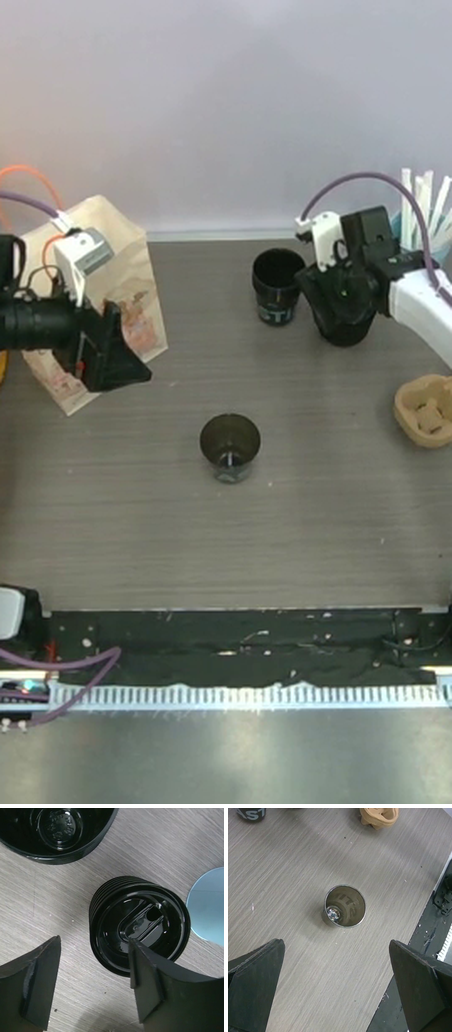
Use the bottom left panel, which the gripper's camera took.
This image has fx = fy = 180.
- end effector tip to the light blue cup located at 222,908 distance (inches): 5.8
